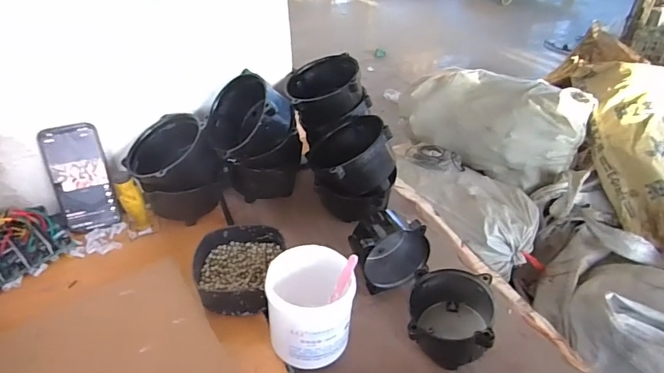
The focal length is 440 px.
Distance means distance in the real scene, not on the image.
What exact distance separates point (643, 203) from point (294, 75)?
1.238 meters

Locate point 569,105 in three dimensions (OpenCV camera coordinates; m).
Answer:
(0.801, -0.273, 1.474)

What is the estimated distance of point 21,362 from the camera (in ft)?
1.648

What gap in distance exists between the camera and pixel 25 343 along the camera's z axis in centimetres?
52.5

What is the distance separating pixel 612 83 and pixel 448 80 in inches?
23.23

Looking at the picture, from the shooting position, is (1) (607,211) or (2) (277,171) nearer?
(2) (277,171)

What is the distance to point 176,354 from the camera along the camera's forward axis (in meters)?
0.497

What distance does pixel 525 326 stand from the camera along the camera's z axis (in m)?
0.543

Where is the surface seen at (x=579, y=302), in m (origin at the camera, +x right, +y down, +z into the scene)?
(0.681, 0.320, 1.202)

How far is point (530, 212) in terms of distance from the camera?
1422 millimetres

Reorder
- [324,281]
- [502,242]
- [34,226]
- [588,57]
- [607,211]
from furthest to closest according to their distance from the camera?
[588,57] → [607,211] → [502,242] → [34,226] → [324,281]

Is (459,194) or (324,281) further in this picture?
(459,194)

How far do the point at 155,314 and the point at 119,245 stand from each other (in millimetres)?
177

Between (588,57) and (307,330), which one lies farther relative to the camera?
(588,57)

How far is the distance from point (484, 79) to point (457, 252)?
1.321m

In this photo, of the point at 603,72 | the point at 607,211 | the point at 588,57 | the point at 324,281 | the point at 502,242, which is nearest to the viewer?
the point at 324,281

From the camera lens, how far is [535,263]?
136.4 cm

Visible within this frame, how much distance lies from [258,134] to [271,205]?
16.6 centimetres

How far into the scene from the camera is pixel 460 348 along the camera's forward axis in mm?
469

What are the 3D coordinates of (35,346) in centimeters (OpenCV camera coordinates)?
(-35.3, 19.0, 52.1)

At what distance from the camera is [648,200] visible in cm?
136.9

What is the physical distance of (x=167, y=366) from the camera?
0.488m

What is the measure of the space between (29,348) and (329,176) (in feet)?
1.408
